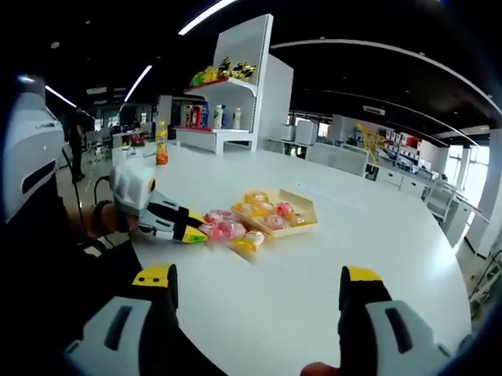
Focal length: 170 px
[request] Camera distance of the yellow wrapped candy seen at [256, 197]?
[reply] Approximately 0.431 m.
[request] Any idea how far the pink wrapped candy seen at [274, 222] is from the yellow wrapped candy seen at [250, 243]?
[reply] Approximately 0.076 m.
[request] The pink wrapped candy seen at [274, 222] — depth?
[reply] Approximately 0.333 m.
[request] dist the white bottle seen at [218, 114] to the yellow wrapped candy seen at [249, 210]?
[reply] Approximately 0.955 m.
